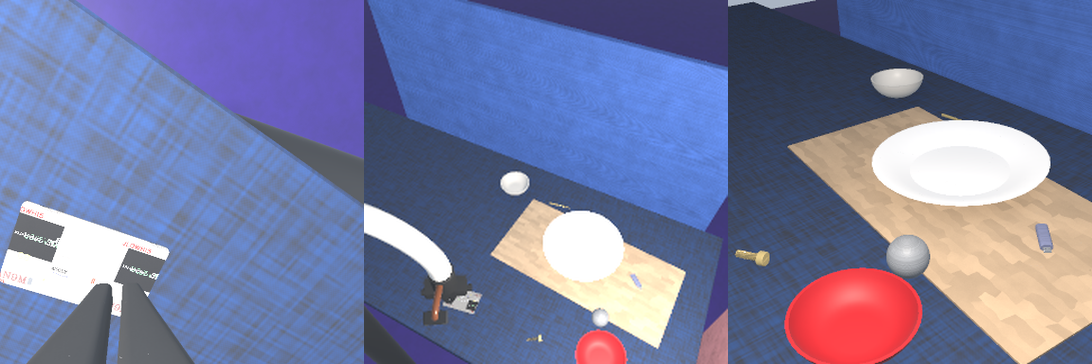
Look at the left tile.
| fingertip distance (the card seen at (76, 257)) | 0.06 m. |
